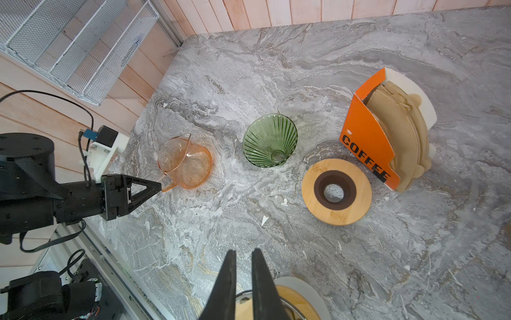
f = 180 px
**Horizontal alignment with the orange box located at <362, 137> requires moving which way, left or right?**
right

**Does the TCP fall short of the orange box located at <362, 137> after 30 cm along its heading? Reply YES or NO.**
NO

